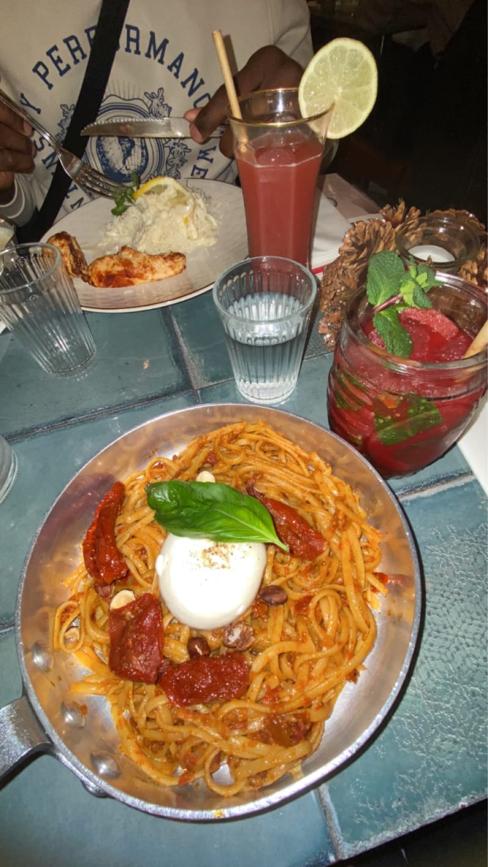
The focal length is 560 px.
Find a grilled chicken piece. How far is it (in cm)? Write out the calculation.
Pixel: (115, 264)
Endpoints: (47, 242), (179, 273)
Size in pixels = √((179 - 47)² + (273 - 242)²) = 136 px
Real size ≈ 11.7 cm
Distance = focal length · real size / size in pixels = 560 · 11.7 / 136 = 48.2 cm
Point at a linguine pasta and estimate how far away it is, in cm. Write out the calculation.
Pixel: (280, 632)
Endpoints: (181, 783), (301, 450)
Size in pixels = √((301 - 181)² + (783 - 450)²) = 354 px
Real size ≈ 19.5 cm
Distance = focal length · real size / size in pixels = 560 · 19.5 / 354 = 30.8 cm
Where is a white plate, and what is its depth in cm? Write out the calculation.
Pixel: (195, 260)
Endpoints: (74, 281), (245, 232)
Size in pixels = √((245 - 74)² + (281 - 232)²) = 178 px
Real size ≈ 16.2 cm
Distance = focal length · real size / size in pixels = 560 · 16.2 / 178 = 51.0 cm
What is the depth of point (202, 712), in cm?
29.1
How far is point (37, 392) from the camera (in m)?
0.44
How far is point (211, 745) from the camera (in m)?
0.28
